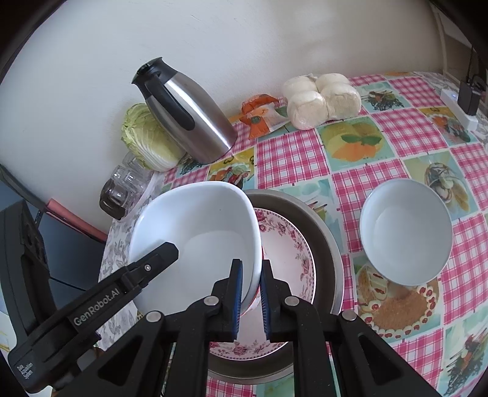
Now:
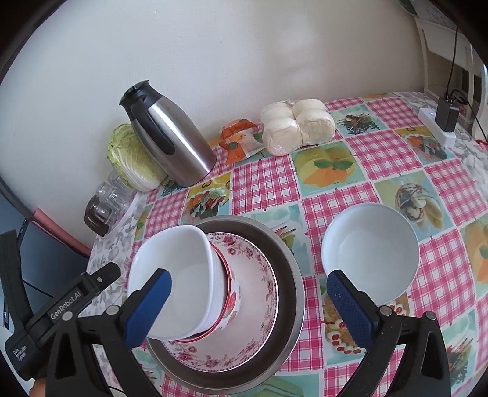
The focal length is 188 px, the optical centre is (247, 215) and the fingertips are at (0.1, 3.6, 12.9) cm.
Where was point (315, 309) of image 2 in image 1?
[349, 290]
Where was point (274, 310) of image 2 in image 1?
[311, 290]
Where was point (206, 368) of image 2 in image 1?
[235, 356]
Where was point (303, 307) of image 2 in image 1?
[342, 286]
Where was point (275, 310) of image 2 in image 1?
[312, 291]
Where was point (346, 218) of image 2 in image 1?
[382, 194]
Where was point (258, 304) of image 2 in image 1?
[292, 284]
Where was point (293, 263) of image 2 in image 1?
[330, 239]
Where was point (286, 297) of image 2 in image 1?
[324, 277]
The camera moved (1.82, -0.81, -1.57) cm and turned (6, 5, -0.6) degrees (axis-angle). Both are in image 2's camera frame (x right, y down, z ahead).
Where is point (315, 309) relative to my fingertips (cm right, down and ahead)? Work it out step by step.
In image 1: (349, 290)
Lens distortion: too large to triangulate
Depth ≈ 20.0 cm
Right of the camera ≈ 8.4 cm
Down from the camera ≈ 11.6 cm
Offset = (right, down, depth) - fingertips = (8.4, 11.6, 20.0) - (0.1, 3.6, 12.9) = (8.3, 8.0, 7.1) cm
Between the fingers? no
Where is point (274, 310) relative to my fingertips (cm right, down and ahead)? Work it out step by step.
In image 1: (311, 290)
Lens distortion: too large to triangulate
Depth ≈ 17.1 cm
Right of the camera ≈ 2.7 cm
Down from the camera ≈ 9.6 cm
Offset = (right, down, depth) - fingertips = (2.7, 9.6, 17.1) - (0.1, 3.6, 12.9) = (2.6, 6.0, 4.2) cm
Between the fingers? no
